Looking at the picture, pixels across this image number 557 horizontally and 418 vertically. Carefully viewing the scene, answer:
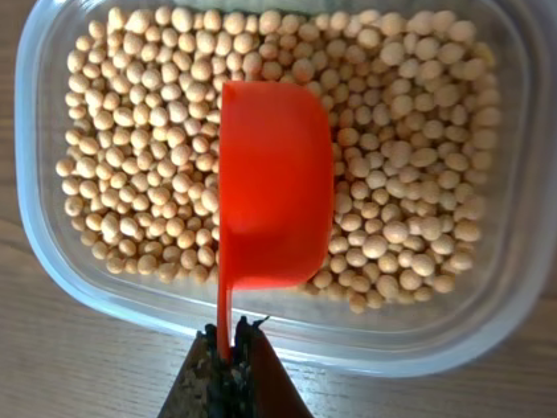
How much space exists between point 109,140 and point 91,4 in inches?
1.77

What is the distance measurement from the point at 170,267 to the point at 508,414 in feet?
0.50

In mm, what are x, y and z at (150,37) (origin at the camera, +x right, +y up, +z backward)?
(-44, 58, -142)

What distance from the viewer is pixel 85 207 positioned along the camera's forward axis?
0.491 ft

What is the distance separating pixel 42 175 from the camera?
142mm

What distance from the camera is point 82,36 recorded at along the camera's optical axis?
0.14m

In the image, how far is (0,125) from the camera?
0.22m

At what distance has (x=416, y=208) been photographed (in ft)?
0.45

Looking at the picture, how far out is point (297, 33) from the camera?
14.0 centimetres

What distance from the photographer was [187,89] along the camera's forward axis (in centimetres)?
14.6

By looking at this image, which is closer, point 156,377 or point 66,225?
point 66,225

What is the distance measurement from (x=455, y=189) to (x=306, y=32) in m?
0.07

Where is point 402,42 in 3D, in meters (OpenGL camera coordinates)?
(0.036, 0.050, -0.135)

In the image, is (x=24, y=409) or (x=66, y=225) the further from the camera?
(x=24, y=409)

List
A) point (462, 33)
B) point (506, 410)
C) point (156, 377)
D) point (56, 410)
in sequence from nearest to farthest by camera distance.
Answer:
point (462, 33) → point (506, 410) → point (156, 377) → point (56, 410)

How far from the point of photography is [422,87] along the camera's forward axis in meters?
0.14

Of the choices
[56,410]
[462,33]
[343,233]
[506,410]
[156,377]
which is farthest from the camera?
[56,410]

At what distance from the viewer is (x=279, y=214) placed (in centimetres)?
10.5

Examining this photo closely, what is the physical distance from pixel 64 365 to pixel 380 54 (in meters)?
0.24

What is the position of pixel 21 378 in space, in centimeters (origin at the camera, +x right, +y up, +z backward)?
(-16.3, -10.8, -25.1)

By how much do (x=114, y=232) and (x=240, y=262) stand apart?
0.07m

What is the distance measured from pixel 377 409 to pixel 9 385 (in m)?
0.23

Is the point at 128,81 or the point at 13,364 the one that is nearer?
the point at 128,81
